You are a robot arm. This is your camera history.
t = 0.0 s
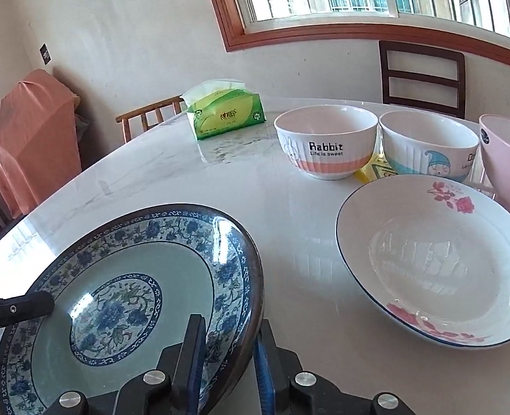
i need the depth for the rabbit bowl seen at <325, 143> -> 25.0 centimeters
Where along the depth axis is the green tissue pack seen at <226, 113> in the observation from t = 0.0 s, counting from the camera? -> 48.0 centimeters
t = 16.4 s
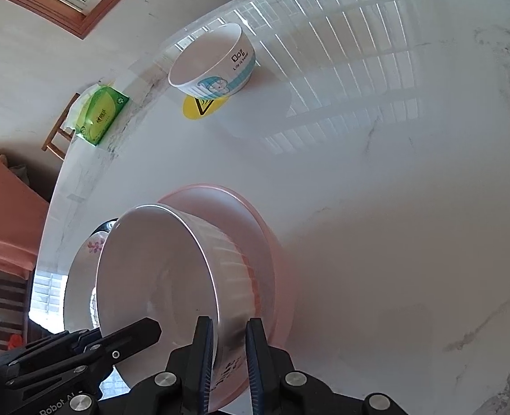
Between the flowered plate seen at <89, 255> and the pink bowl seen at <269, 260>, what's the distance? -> 30.5 centimeters
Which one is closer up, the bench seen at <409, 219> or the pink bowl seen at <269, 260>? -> the pink bowl
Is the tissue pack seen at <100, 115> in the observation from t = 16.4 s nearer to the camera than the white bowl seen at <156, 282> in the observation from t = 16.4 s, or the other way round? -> the white bowl
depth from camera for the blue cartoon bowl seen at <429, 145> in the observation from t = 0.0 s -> 20.8 centimeters
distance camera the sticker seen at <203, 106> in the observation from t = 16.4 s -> 36.3 centimeters
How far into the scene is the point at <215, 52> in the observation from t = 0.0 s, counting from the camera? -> 122.4 centimeters
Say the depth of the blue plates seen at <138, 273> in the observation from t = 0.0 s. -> 17.8 centimeters
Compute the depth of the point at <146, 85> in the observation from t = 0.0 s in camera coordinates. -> 152.5 centimeters
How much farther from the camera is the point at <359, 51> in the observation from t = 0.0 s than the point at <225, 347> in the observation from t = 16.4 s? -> 82.0 centimeters
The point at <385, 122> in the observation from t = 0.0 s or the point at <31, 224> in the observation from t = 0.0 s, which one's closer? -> the point at <385, 122> in the observation from t = 0.0 s
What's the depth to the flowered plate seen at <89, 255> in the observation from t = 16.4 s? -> 33.8 centimeters
